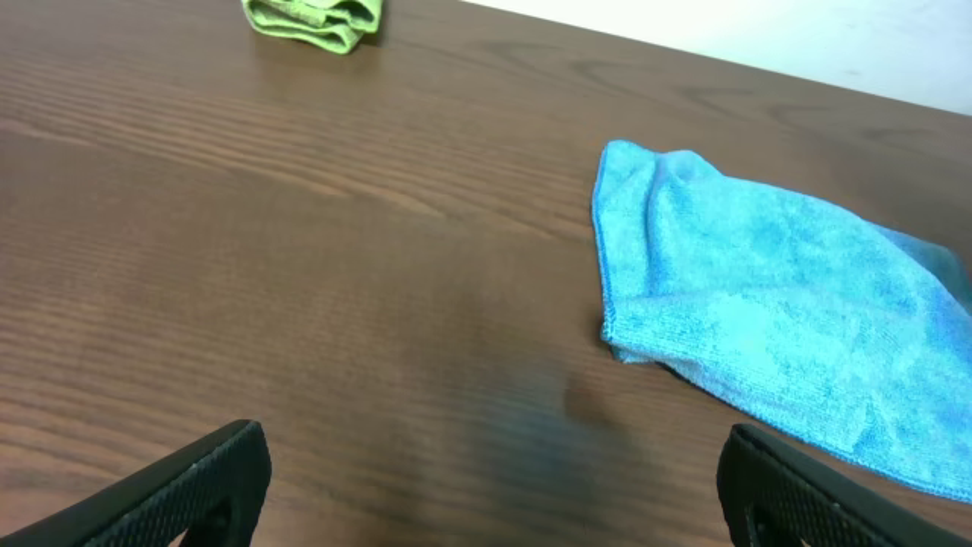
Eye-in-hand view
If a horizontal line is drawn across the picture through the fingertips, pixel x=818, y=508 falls below it.
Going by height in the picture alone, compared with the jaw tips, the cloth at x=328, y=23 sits higher.
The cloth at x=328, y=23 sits 0.42 m from the gripper's fingertips.
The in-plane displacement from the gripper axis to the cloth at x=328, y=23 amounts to 0.13 m to the left and 0.08 m up.
